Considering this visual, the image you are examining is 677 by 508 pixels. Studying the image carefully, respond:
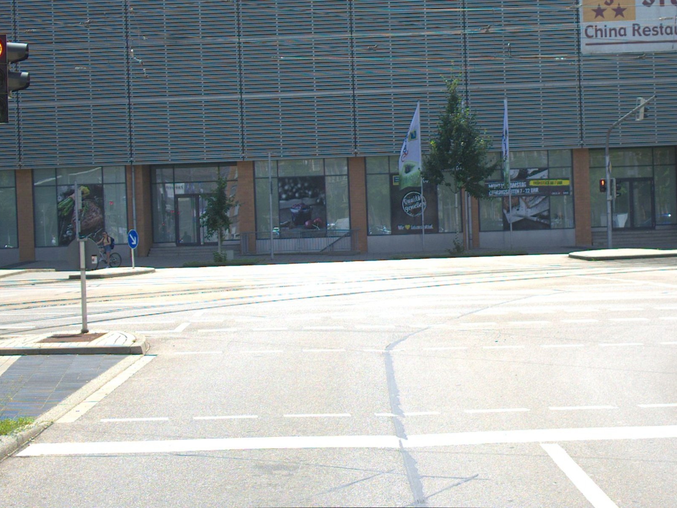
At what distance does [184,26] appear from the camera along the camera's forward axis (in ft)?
227

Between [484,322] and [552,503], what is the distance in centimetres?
1218

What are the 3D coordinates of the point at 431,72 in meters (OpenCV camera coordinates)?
(4.43, -8.56, 68.78)

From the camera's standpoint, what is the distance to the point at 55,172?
230 ft

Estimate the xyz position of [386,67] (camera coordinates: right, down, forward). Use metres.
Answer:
(2.26, -8.77, 68.81)

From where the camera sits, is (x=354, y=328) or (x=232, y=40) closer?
(x=354, y=328)

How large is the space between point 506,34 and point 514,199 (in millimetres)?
7785

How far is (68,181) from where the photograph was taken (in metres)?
70.4

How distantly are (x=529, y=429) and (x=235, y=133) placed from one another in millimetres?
59566

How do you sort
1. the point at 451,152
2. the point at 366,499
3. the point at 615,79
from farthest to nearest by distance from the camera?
the point at 615,79 → the point at 451,152 → the point at 366,499

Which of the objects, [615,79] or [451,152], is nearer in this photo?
[451,152]

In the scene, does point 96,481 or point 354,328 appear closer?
point 96,481

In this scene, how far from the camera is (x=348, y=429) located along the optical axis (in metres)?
10.6

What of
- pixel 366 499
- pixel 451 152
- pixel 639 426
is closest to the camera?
pixel 366 499

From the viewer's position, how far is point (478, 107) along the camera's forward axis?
2705 inches

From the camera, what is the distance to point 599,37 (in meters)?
68.2

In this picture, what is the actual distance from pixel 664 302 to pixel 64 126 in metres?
50.6

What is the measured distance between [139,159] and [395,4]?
1427cm

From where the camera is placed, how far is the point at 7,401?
39.5 feet

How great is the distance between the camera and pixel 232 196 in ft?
198

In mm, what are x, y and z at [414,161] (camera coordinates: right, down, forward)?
(3541, -4243, 67305)

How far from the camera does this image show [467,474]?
8.74m

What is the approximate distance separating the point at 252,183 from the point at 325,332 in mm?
51415
